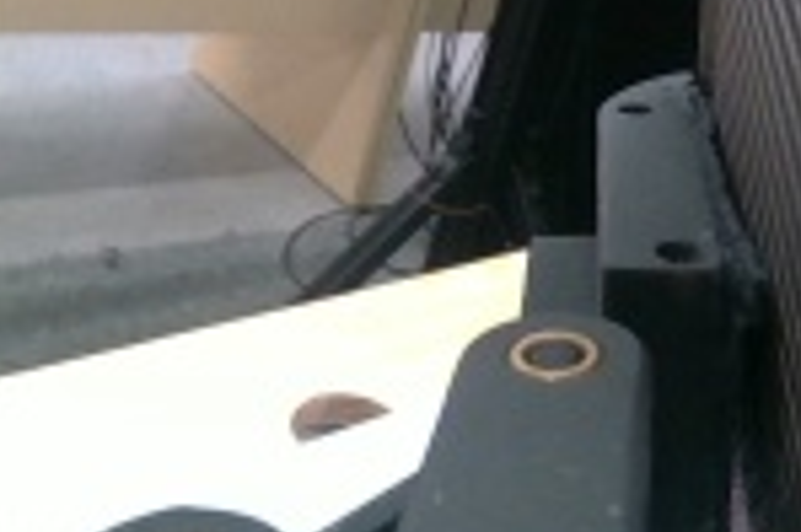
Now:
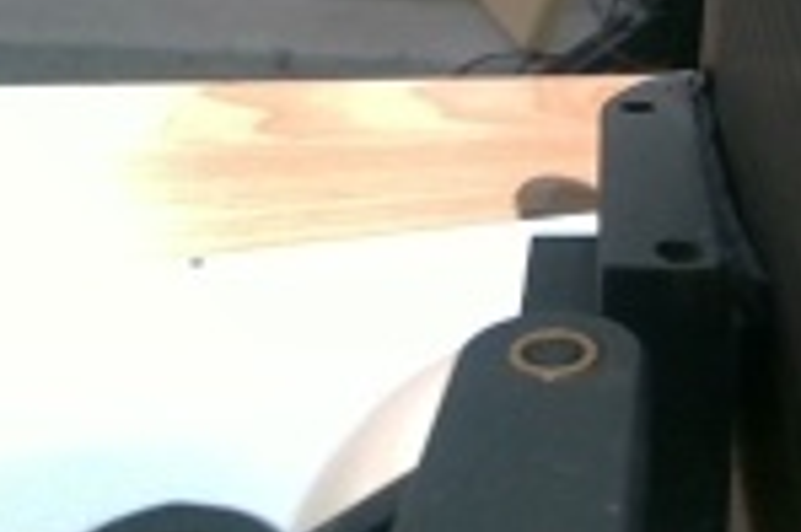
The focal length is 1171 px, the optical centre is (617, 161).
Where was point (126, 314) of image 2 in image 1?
out of view
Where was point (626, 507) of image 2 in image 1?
on the gripper
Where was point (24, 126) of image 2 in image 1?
out of view
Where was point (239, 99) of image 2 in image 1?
[42, 381]
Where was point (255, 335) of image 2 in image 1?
out of view
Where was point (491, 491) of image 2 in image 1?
on the gripper
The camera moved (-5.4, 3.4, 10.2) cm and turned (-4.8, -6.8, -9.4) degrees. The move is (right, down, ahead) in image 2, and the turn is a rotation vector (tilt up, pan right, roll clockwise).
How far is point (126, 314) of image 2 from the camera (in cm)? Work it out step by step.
Same point in image 1: out of view, so can't triangulate
Depth by eye ~ 26.5 cm
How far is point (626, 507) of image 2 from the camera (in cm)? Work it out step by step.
Same point in image 1: it moves with the camera, so can't triangulate
Depth by eye ~ 6.2 cm
